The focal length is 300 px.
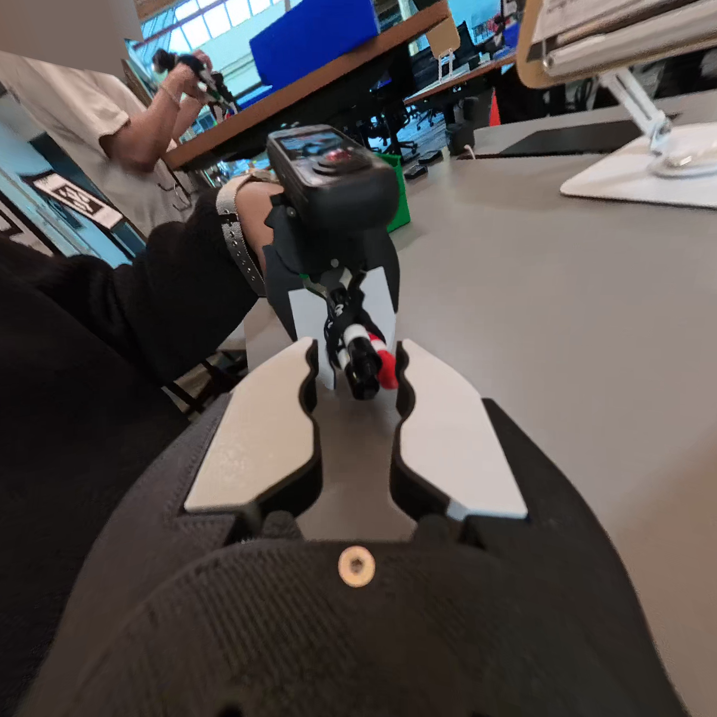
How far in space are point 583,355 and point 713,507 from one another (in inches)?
4.23

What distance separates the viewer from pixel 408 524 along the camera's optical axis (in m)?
0.19

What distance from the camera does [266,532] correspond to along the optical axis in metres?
0.06

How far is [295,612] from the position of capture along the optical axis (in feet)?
0.15

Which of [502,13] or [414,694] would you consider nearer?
[414,694]

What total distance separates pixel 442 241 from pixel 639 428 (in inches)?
13.47

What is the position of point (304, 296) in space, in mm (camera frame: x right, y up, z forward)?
(-39, 45, 219)

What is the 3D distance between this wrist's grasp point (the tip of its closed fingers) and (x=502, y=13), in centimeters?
411.8

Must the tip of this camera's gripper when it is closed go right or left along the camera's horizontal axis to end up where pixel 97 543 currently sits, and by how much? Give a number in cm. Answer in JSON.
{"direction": "left", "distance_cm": 4.9}

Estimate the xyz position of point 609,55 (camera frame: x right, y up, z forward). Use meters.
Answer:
(0.219, 0.265, 0.263)

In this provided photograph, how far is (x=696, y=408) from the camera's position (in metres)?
0.17

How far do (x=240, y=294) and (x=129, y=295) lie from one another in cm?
10.5

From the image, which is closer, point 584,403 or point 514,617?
point 514,617

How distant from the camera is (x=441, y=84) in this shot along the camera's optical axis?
2.26 meters

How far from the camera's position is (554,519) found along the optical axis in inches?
2.45

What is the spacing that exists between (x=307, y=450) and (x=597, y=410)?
19.9 cm

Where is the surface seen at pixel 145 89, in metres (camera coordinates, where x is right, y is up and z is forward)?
(-2.127, 2.682, 2.998)

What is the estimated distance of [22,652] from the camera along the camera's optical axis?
143mm

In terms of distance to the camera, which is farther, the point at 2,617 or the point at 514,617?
the point at 2,617

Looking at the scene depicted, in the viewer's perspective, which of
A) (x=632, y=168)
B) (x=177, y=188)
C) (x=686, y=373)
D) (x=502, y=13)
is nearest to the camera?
(x=686, y=373)

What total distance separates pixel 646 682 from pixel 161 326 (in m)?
0.37

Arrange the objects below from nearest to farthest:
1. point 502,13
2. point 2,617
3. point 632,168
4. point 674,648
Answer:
point 674,648 → point 2,617 → point 632,168 → point 502,13

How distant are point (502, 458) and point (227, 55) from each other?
667.0 cm

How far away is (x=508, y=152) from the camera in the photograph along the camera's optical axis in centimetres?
58.6

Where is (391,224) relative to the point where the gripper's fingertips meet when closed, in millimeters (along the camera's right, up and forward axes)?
(59, 230, 386)

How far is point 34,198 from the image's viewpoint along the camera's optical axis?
3.86 meters

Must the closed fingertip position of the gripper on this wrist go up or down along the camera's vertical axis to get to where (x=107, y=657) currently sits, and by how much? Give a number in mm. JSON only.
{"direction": "down", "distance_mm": 47}
